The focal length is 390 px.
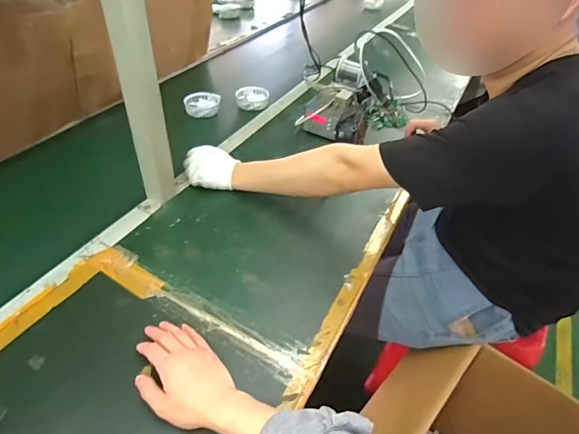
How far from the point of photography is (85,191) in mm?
1087

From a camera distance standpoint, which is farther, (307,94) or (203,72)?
(203,72)

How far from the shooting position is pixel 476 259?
2.480 ft

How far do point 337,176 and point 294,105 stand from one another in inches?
17.08

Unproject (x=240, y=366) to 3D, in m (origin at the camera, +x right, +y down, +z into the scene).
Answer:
(-0.066, 0.203, 0.530)

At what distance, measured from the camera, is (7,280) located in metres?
0.926

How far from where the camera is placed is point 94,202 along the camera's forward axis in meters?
1.116

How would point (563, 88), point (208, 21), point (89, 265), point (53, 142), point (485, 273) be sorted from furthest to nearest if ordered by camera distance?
point (208, 21)
point (53, 142)
point (485, 273)
point (89, 265)
point (563, 88)

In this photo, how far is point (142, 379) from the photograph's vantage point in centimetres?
49.7

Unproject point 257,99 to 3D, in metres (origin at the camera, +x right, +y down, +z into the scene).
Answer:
(-0.085, -0.313, 1.041)

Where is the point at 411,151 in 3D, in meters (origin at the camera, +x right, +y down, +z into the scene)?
(0.194, -0.104, 0.620)

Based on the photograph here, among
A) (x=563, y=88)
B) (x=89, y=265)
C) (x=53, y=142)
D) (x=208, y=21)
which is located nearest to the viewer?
(x=563, y=88)

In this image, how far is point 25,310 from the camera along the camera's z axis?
0.563 metres

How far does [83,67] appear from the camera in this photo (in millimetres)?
865

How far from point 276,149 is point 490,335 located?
0.614 metres

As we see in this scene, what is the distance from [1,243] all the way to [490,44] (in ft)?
3.582

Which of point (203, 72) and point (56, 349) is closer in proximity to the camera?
point (56, 349)

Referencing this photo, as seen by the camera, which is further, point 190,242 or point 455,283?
point 455,283

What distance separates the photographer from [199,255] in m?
0.669

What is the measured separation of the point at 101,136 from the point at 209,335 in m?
0.751

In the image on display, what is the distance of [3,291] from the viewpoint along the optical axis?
3.004 feet

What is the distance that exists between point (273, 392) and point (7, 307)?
39.8cm

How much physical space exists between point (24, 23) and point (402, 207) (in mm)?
802
